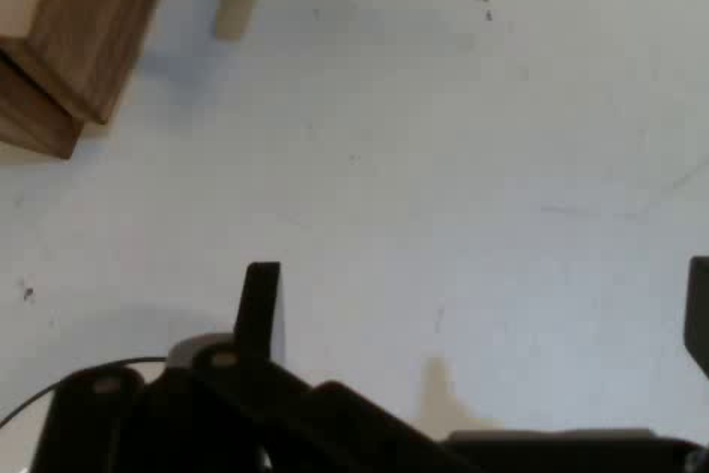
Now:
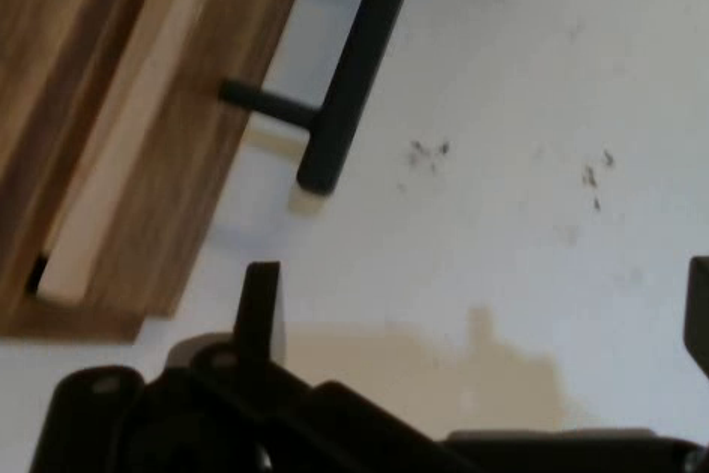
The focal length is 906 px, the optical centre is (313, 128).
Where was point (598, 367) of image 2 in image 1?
[494, 148]
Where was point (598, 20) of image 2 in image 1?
out of view
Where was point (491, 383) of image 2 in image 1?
[401, 169]
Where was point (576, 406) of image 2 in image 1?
[475, 182]
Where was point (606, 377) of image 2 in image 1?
[500, 157]
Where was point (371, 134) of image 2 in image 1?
out of view
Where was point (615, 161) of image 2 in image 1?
out of view
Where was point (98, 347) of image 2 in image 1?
[34, 165]
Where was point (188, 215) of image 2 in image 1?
[119, 21]
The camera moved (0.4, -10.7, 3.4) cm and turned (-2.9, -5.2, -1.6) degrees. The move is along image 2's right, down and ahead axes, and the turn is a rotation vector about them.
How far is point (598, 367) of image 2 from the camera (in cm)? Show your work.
In image 1: (494, 148)
Lens distortion: small
Without the rotation = (494, 148) rotated by (2.9, 5.2, 1.6) degrees = (581, 108)
Disparity in y = 108 - 367 = -259 px
Pixels from centre = 108 - 128 = -20 px
Depth = (focal length * move down - pixels from centre * move ahead) / disparity = (906 * (-10.7) - (-20) * 3.4) / (-259) = (-9694.2 - (-68)) / (-259) = -9626.2 / (-259) = 37.2 cm
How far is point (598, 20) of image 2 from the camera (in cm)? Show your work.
In image 1: out of view, so can't triangulate
Depth: about 41.2 cm
